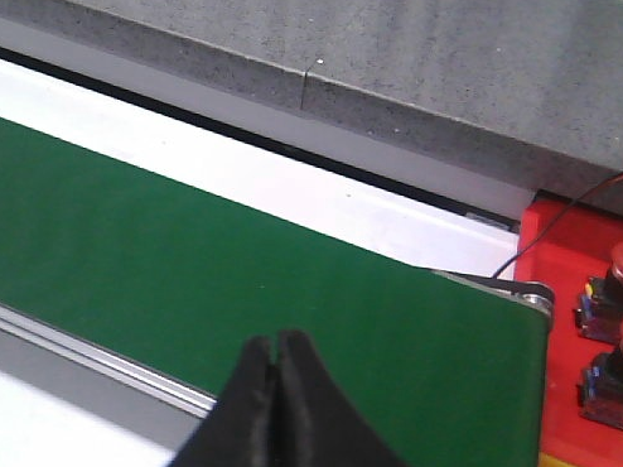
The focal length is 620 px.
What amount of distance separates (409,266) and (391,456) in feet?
1.122

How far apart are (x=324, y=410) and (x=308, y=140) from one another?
0.518 metres

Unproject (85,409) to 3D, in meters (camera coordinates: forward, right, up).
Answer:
(0.381, -0.140, -0.109)

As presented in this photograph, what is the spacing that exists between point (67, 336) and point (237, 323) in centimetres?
9.4

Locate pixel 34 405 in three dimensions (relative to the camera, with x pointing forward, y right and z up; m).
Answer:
(0.377, -0.170, -0.106)

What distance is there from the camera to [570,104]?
0.569 meters

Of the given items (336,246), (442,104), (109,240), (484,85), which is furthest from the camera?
(484,85)

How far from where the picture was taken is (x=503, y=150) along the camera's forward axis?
0.521 meters

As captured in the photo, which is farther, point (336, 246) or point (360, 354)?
point (336, 246)

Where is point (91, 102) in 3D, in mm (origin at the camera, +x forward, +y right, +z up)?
(616, -223, 132)

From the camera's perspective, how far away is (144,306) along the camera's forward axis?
35.7 centimetres

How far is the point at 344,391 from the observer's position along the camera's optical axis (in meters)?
0.339

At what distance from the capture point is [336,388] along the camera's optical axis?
95 mm

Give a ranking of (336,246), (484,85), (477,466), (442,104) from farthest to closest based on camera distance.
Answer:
(484,85)
(442,104)
(336,246)
(477,466)

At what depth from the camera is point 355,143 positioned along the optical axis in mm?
576

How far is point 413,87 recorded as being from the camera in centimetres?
54.8

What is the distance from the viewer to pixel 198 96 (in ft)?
1.969

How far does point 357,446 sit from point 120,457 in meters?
0.326

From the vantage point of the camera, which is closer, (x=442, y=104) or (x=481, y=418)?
(x=481, y=418)

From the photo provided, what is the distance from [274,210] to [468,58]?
24.5cm

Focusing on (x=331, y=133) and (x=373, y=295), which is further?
(x=331, y=133)

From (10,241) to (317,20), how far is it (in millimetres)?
380

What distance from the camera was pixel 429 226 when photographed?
0.563 metres
